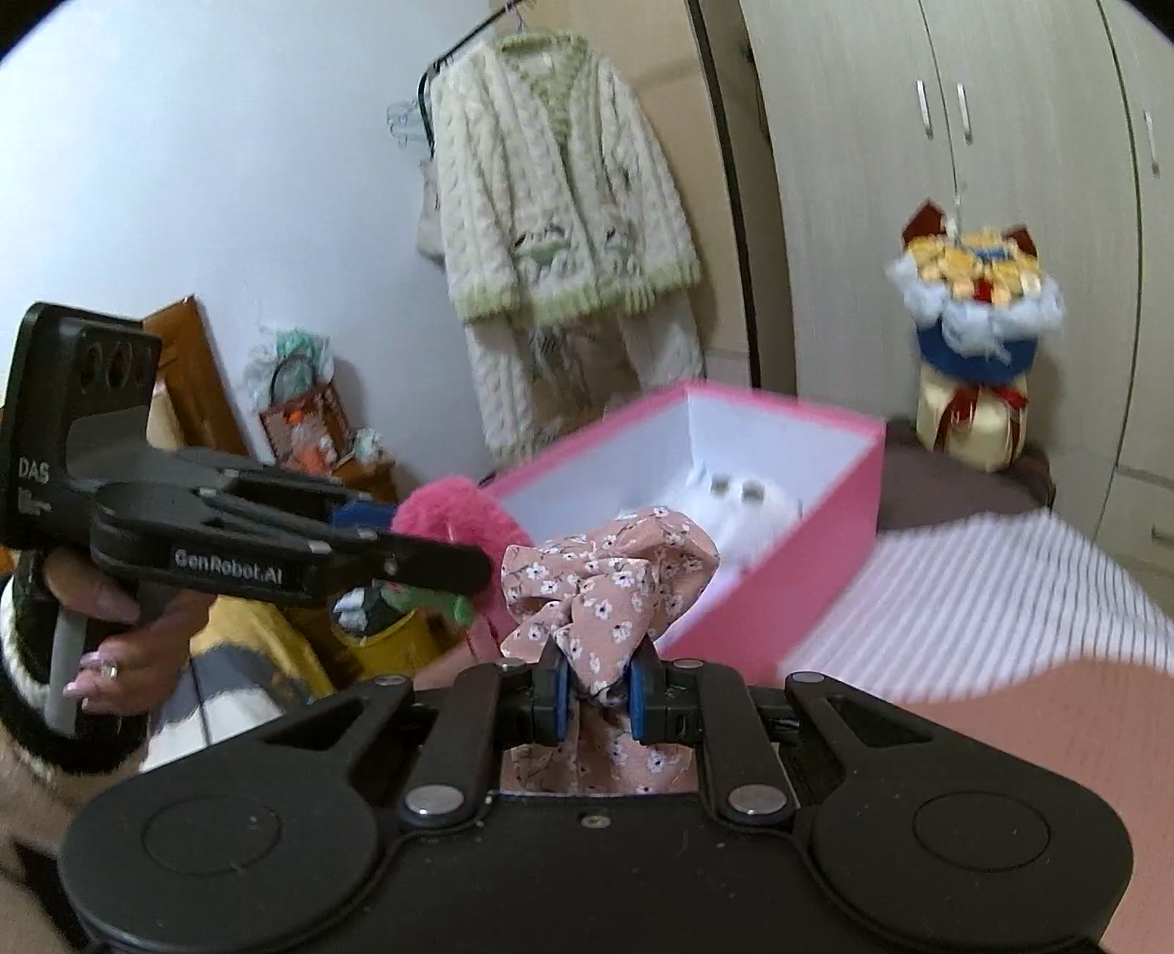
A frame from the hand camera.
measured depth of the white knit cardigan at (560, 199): 94.8 cm
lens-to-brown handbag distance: 124.9 cm
